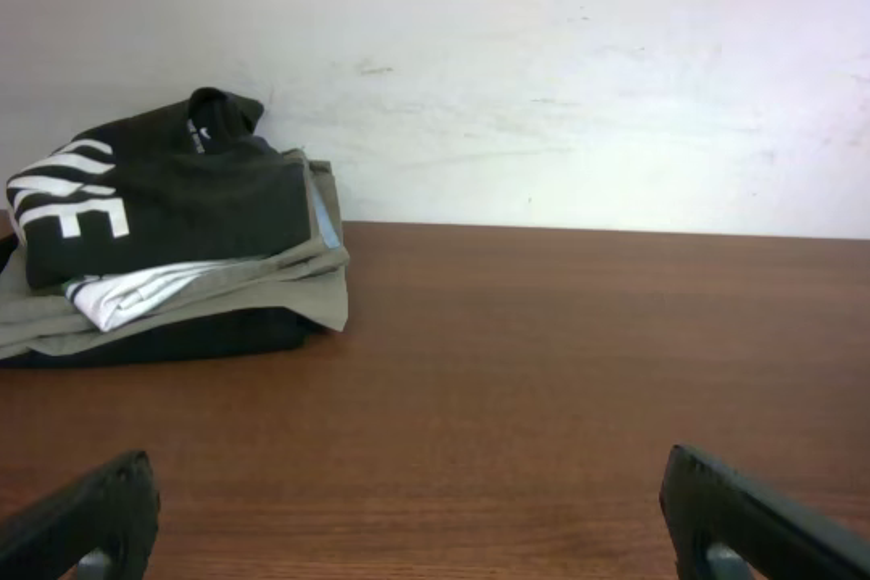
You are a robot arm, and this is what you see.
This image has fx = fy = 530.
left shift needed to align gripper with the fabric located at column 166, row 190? Yes.
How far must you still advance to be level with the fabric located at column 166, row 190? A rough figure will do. 14 in.
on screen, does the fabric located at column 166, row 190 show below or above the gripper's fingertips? Above.
